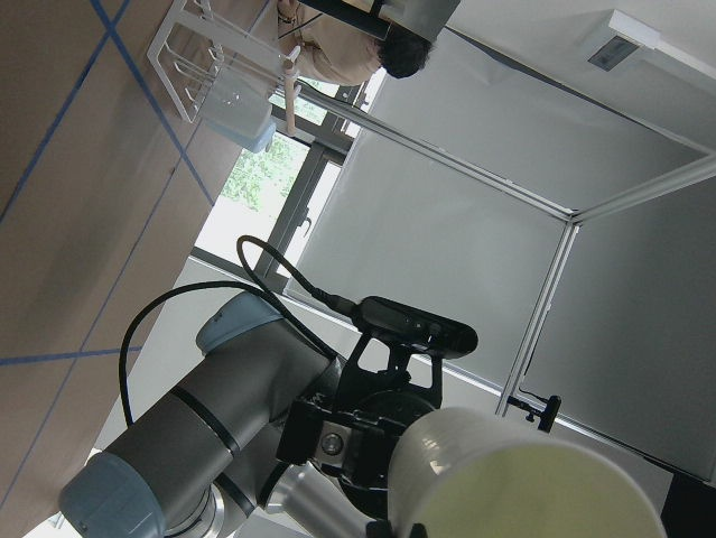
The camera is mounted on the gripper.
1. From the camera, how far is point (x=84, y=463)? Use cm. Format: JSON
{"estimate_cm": 122.6}
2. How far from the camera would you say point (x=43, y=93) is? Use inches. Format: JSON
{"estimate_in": 19.8}
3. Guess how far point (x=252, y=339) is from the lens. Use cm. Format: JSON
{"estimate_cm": 48.0}
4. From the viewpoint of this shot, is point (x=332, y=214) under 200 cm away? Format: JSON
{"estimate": false}
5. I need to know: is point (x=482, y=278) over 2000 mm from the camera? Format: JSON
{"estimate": true}
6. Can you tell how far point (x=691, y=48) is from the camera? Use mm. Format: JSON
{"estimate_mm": 2354}
